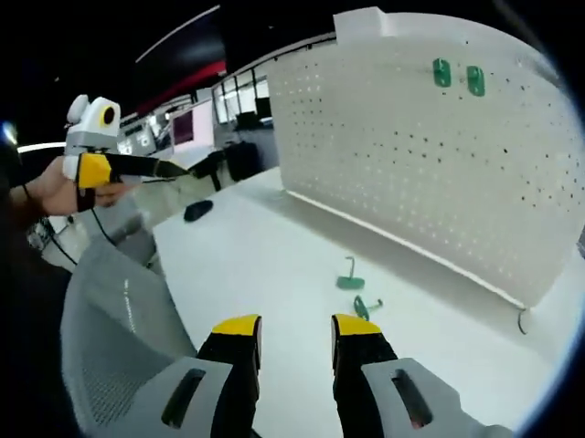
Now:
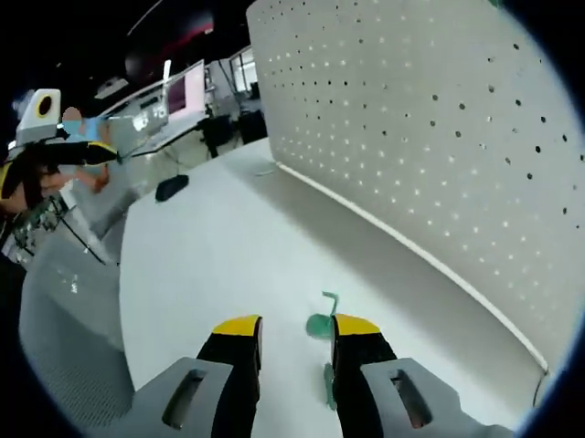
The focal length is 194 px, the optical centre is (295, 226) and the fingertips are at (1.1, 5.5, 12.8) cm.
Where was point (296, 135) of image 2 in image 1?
[306, 168]
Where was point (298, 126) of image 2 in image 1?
[308, 162]
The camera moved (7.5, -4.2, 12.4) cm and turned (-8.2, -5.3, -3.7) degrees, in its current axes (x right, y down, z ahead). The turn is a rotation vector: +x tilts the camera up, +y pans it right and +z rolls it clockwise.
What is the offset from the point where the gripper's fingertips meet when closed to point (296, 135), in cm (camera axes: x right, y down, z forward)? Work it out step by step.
In image 1: (306, 168)
Lens distortion: small
Corrected for the turn = (306, 168) rotated by (8.2, 5.3, 3.7) degrees = (330, 137)
Parallax in x = 330 − 296 = 34 px
Pixels from centre = 330 − 295 = 35 px
Depth = (focal length × move right − pixels from centre × move ahead) ÷ parallax = (194 × 7.5 − 35 × 12.4) ÷ 34 = (1455 − 434) ÷ 34 = 1021 ÷ 34 = 30.0 cm
Right of the camera ≈ 0.1 cm
Down from the camera ≈ -15.2 cm
Offset = (right, down, depth) − fingertips = (0.1, -15.2, 30.0) − (1.1, 5.5, 12.8) = (-1.0, -20.7, 17.2) cm
Between the fingers? no
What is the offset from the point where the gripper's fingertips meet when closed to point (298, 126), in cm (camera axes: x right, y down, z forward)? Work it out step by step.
In image 1: (308, 162)
Lens distortion: small
Corrected for the turn = (308, 162) rotated by (8.2, 5.3, 3.7) degrees = (333, 130)
Parallax in x = 333 − 298 = 35 px
Pixels from centre = 333 − 295 = 38 px
Depth = (focal length × move right − pixels from centre × move ahead) ÷ parallax = (194 × 7.5 − 38 × 12.4) ÷ 35 = (1455 − 471.2) ÷ 35 = 983.8 ÷ 35 = 28.1 cm
Right of the camera ≈ 0.4 cm
Down from the camera ≈ -16.0 cm
Offset = (right, down, depth) − fingertips = (0.4, -16.0, 28.1) − (1.1, 5.5, 12.8) = (-0.7, -21.5, 15.3) cm
Between the fingers? no
